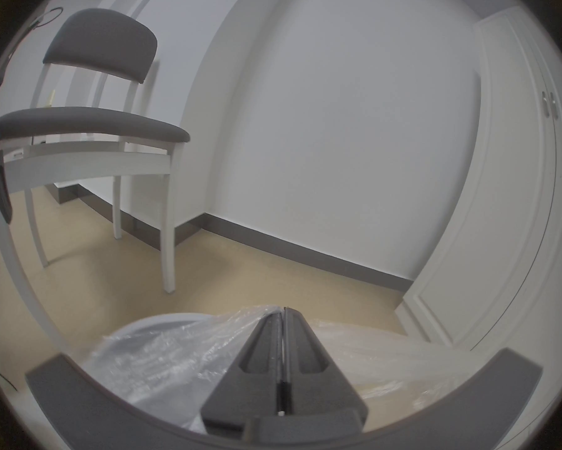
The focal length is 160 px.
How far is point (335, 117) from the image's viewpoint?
0.596m

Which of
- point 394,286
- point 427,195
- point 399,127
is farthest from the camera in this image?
point 394,286

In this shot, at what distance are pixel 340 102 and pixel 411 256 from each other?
2.905ft

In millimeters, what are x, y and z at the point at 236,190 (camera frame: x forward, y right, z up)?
(738, -211, 164)

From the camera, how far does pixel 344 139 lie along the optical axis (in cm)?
62.3

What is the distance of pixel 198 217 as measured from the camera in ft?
2.413

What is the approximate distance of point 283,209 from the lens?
749mm

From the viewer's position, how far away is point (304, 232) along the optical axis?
77.8cm

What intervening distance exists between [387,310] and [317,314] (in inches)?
16.56

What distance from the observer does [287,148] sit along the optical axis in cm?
65.9

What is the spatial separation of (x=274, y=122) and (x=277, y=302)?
0.717 m

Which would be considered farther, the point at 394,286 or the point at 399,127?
the point at 394,286

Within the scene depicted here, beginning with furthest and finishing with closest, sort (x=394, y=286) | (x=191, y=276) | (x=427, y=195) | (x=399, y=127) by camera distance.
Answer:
(x=394, y=286) → (x=427, y=195) → (x=399, y=127) → (x=191, y=276)

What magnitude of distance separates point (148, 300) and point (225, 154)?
64.7cm

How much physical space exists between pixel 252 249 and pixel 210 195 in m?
0.341

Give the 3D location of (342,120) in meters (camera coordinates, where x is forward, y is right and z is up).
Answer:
(0.596, 0.266, 0.448)

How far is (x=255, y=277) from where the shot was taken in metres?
0.618

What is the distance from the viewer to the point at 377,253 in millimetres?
781

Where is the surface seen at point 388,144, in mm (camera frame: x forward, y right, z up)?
(604, 485, 366)

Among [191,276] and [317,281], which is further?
[317,281]

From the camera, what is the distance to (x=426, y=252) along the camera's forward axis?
2.461 ft

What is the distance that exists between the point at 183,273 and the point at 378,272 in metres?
0.955
